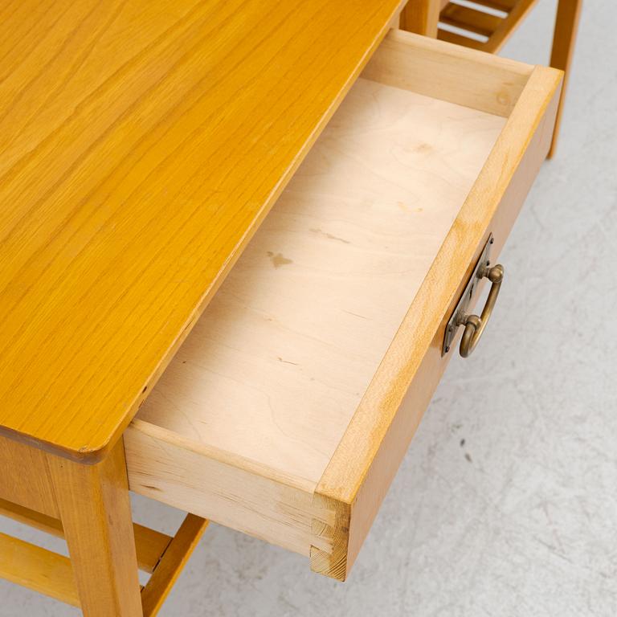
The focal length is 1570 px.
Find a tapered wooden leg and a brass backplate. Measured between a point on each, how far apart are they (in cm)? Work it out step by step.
Tapered wooden leg: at (100, 533), depth ≈ 89.7 cm
Brass backplate: at (467, 298), depth ≈ 99.9 cm
Offset across the image ≈ 25.9 cm
Depth offset = 99.9 - 89.7 = 10.2 cm
Straight-line distance = √(offset across the image² + depth offset²) = √(25.9² + 10.2²) = 27.8 cm
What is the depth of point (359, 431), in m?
0.87
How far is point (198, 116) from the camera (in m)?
1.00
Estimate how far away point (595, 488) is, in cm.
128.8
